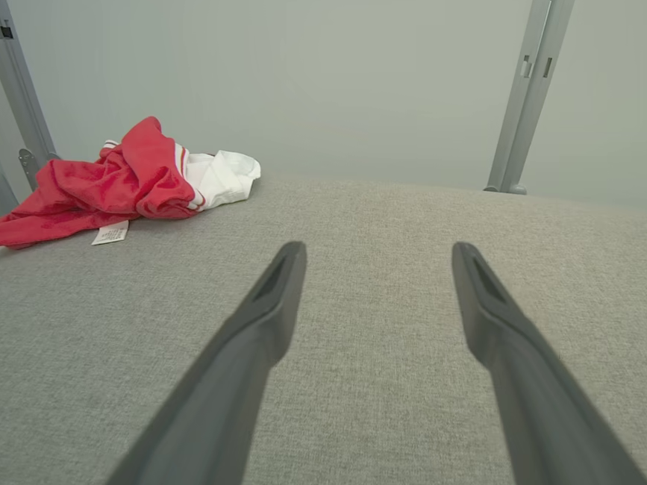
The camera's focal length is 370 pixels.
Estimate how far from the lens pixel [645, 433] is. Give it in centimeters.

Approx. 17.6 cm

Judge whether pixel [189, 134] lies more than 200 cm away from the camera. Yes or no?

No

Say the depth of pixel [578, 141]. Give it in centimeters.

Approx. 63.8 cm

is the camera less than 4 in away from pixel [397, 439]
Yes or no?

No

